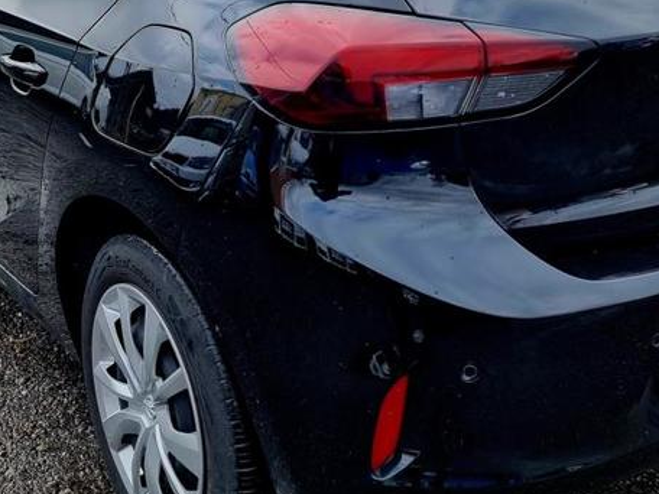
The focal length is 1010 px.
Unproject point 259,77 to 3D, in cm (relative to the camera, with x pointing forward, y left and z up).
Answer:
(166, 12, 28)

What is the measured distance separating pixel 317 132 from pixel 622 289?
22.5 inches

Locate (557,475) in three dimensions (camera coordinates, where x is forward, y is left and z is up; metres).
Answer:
(1.73, -0.38, -0.38)

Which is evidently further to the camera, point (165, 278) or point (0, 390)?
point (0, 390)

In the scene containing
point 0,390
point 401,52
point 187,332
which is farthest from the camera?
point 0,390

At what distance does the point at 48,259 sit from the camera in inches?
96.6

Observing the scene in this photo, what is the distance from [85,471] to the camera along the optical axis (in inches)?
104

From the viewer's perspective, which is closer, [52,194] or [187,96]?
[187,96]

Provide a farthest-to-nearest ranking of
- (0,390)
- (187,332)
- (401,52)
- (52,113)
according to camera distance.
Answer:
(0,390)
(52,113)
(187,332)
(401,52)

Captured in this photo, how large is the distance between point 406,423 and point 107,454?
37.7 inches

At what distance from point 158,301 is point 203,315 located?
143 mm

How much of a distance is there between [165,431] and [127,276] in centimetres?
33

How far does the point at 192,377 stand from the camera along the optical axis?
6.29ft

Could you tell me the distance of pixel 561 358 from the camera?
165cm

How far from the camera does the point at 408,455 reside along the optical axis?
5.52 feet

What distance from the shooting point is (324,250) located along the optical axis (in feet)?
5.30

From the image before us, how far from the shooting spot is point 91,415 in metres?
2.43

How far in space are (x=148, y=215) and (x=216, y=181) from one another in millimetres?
242

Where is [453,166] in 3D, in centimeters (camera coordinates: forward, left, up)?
(162, -20, 13)

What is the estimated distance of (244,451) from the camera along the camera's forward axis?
1.88 m

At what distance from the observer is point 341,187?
1.61 m

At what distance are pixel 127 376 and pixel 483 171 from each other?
0.96 metres
